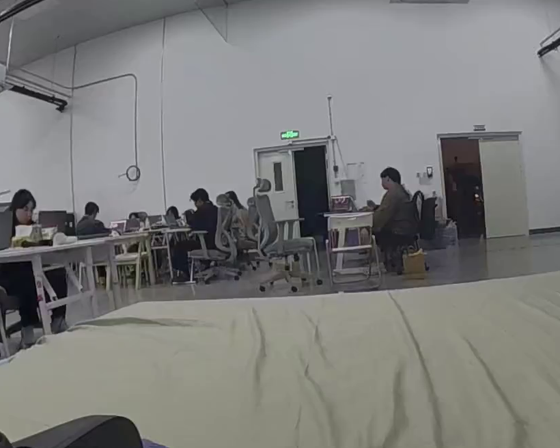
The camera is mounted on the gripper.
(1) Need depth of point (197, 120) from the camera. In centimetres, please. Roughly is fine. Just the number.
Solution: 764
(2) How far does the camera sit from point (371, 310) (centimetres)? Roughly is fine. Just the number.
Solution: 108
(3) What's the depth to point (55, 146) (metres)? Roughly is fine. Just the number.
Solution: 8.33
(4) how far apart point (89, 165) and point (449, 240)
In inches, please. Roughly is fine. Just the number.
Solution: 297
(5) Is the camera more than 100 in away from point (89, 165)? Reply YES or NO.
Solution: YES
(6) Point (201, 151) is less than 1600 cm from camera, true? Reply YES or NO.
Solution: YES
